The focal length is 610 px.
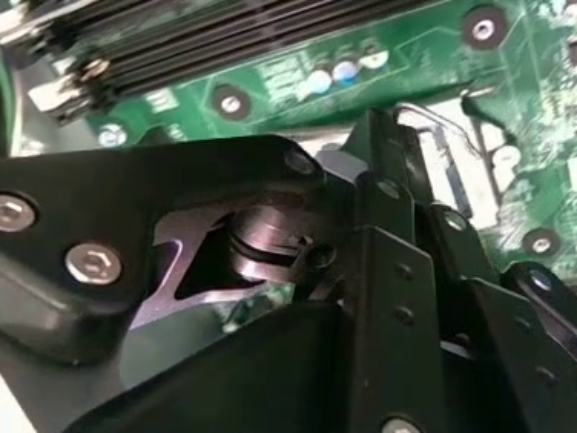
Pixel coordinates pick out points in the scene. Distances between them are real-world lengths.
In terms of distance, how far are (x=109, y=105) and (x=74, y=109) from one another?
0.033 ft

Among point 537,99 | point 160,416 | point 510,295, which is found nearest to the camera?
point 160,416

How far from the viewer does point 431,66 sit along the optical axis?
161mm

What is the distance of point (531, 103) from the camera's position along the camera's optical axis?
161 mm

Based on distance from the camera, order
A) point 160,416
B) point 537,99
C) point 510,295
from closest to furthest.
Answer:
point 160,416 < point 510,295 < point 537,99

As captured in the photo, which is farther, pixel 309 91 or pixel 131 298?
pixel 309 91

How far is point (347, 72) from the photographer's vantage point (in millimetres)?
163

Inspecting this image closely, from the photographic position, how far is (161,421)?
6.4 centimetres

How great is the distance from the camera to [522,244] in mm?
191

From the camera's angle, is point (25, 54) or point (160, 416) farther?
point (25, 54)

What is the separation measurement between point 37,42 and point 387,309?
0.129 metres

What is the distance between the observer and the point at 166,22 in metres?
0.169

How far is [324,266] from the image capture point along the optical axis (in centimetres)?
11.1

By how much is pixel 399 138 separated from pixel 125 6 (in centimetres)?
8.3

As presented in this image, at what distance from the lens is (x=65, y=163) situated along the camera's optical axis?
8.7 cm

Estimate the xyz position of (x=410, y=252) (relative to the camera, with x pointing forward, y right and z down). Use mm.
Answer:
(96, 20, 6)

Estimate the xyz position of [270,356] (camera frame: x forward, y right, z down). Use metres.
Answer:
(0.077, -0.002, 0.017)

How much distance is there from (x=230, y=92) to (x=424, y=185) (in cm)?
7.1

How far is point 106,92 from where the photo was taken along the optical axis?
177mm

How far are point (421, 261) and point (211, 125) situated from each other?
0.110 metres

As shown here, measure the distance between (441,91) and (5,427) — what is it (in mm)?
133

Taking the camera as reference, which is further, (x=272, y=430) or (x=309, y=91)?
(x=309, y=91)

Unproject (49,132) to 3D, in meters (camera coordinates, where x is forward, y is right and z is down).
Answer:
(0.219, -0.083, -0.030)
